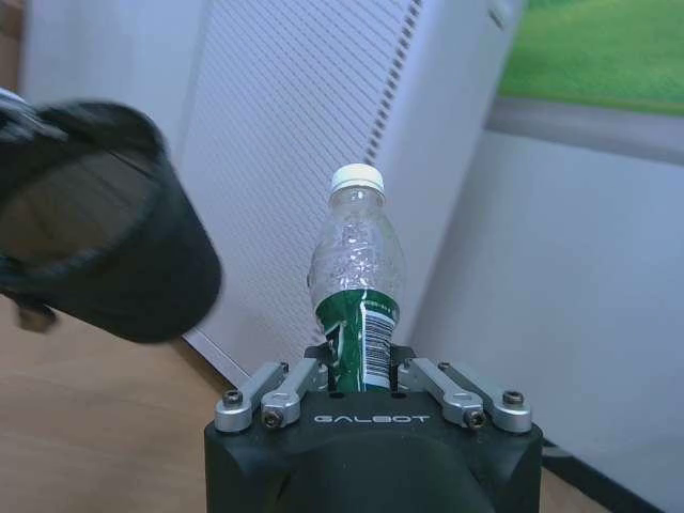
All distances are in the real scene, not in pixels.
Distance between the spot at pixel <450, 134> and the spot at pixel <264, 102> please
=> 12.5 inches.
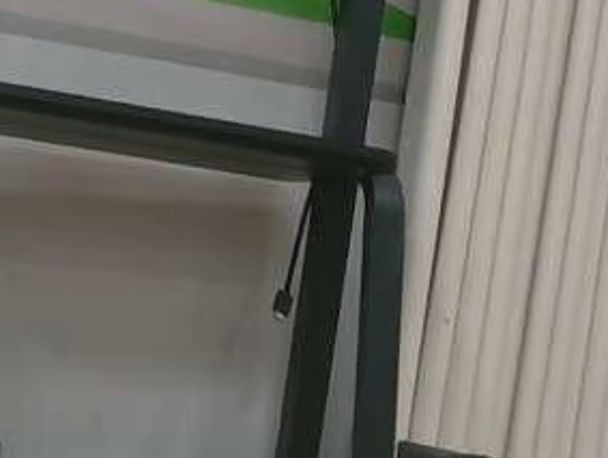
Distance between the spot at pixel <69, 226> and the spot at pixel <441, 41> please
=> 19.7 inches.
